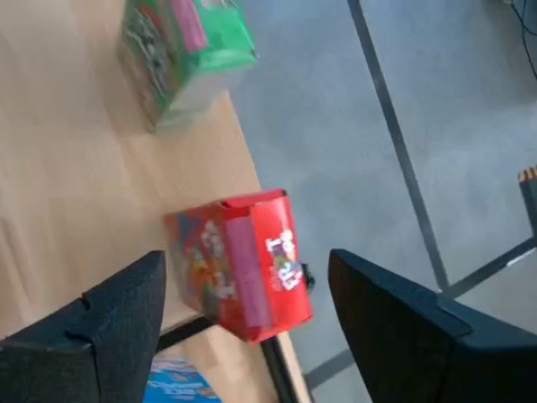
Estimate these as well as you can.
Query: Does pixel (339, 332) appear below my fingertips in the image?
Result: yes
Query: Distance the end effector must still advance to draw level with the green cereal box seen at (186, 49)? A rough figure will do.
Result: 10cm
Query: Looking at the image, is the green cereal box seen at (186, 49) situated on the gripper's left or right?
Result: left
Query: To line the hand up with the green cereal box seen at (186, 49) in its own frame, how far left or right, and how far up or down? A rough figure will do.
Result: left 3cm, then up 6cm
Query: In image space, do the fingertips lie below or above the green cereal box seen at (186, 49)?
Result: below
